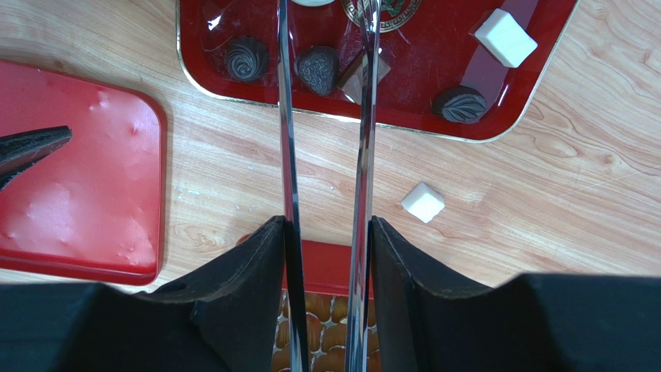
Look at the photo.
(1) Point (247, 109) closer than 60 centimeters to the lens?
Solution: yes
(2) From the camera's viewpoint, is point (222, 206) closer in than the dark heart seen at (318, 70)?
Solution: no
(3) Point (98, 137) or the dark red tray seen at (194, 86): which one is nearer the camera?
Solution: the dark red tray seen at (194, 86)
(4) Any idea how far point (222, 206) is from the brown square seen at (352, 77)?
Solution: 15.4 centimeters
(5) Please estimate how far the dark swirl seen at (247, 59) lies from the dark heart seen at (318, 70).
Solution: 4.6 centimeters
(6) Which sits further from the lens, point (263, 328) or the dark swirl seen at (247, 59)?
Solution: the dark swirl seen at (247, 59)
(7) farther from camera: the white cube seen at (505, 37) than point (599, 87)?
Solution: no
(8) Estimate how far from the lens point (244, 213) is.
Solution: 29.1 centimeters
